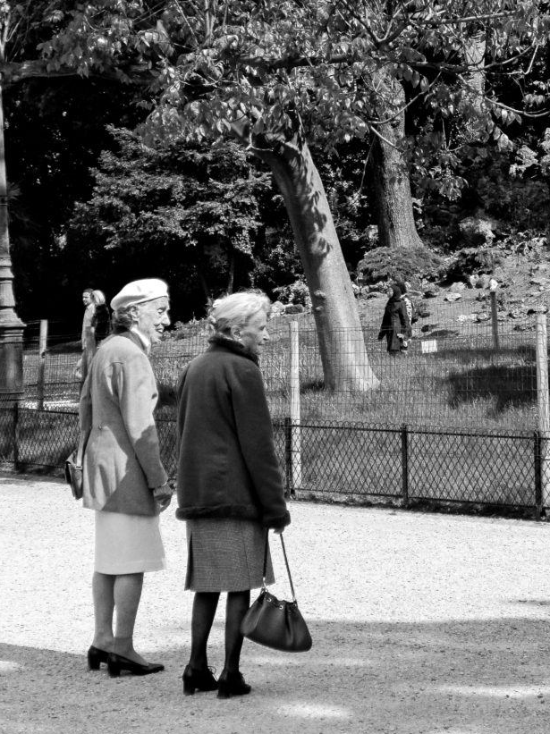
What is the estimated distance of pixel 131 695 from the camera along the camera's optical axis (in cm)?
569

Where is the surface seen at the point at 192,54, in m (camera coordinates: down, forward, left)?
(-3.43, 13.92, 0.90)

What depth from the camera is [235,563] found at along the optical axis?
219 inches

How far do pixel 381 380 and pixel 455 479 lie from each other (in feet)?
4.48

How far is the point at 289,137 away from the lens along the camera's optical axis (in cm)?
1654

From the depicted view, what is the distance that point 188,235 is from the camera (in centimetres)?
3623

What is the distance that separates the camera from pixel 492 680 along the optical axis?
5.75m

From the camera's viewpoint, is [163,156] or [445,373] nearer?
[445,373]

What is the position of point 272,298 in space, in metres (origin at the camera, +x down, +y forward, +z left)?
(-2.05, 37.86, 0.08)

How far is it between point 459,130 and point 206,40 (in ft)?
35.5

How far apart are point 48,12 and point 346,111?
6.18m

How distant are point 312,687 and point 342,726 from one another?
64 centimetres

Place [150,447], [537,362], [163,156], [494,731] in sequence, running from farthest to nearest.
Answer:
[163,156], [537,362], [150,447], [494,731]

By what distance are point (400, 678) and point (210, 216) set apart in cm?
3113

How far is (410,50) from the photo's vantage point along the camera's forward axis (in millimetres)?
14529

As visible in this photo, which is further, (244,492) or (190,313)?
(190,313)

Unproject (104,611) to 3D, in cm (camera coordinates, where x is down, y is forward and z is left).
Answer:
(117, 611, 82)

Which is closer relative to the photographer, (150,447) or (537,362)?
(150,447)

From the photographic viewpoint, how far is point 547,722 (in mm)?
5059

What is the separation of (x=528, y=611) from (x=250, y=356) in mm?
2701

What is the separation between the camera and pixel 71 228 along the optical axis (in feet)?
129

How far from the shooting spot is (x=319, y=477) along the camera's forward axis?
12585 millimetres

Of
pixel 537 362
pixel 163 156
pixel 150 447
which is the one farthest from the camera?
pixel 163 156
